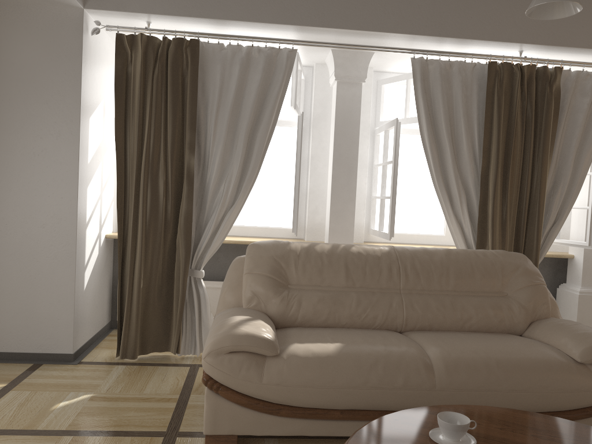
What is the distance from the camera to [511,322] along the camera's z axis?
9.49 feet

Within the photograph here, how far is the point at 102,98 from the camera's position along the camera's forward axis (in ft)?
12.3

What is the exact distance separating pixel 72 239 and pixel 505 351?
2.67m

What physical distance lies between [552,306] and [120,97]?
304cm

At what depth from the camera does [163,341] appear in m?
3.63

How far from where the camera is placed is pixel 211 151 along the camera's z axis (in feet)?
11.7

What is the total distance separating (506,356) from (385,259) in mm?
848

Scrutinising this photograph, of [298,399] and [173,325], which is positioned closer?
[298,399]

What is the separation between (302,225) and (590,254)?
94.0 inches

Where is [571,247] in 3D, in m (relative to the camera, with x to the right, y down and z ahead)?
(2.35, 0.22, 4.37)

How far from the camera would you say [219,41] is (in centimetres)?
384

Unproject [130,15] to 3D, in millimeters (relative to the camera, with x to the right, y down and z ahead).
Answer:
(-1085, -1354, 3359)

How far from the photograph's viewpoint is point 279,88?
140 inches

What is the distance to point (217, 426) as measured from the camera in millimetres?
2300

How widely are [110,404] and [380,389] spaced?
1.47 metres

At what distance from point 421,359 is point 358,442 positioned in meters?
0.83

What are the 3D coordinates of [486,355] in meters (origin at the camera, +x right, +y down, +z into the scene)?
(0.90, 0.63, 2.43)

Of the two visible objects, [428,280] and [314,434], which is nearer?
[314,434]

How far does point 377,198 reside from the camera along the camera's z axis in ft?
14.0

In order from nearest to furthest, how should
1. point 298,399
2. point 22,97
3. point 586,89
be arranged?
1. point 298,399
2. point 22,97
3. point 586,89

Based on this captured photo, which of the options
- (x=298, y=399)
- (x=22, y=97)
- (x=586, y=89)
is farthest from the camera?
(x=586, y=89)

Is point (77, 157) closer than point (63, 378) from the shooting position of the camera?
No

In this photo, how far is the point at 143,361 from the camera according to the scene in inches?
138
